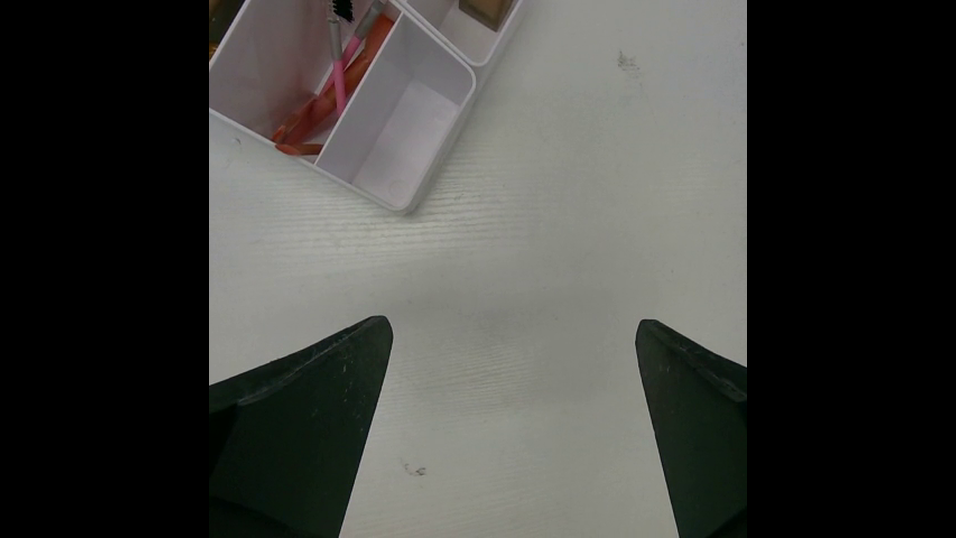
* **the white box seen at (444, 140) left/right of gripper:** Left.
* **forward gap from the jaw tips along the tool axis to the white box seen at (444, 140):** 15 centimeters.
